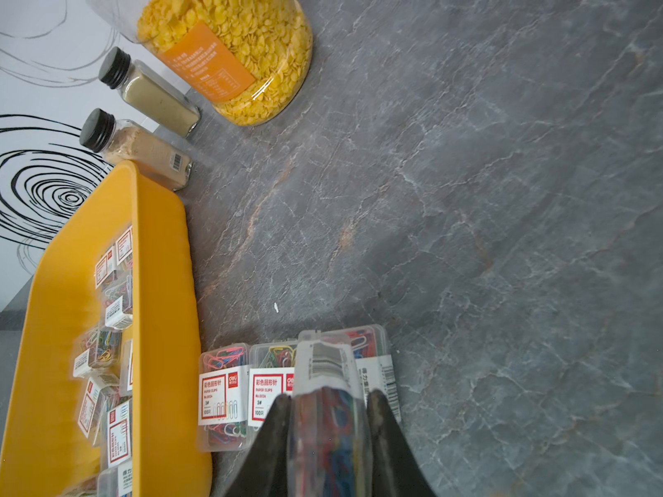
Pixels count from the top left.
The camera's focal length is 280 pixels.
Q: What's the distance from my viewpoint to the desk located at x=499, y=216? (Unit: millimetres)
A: 172 mm
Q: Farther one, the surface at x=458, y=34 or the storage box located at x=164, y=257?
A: the storage box located at x=164, y=257
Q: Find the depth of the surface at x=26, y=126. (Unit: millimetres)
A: 436 mm
